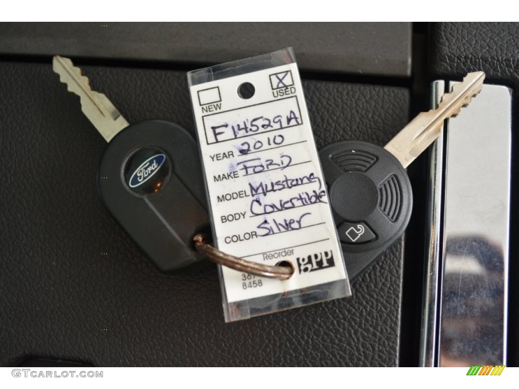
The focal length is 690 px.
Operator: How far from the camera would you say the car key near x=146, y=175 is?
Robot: 24.3 cm
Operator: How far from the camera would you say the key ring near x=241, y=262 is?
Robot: 21.7 cm
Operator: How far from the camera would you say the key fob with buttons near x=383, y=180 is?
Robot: 24.3 cm
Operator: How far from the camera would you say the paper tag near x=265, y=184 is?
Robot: 23.2 cm
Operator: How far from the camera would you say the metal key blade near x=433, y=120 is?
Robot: 24.9 cm
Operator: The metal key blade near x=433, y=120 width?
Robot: 0.8 cm
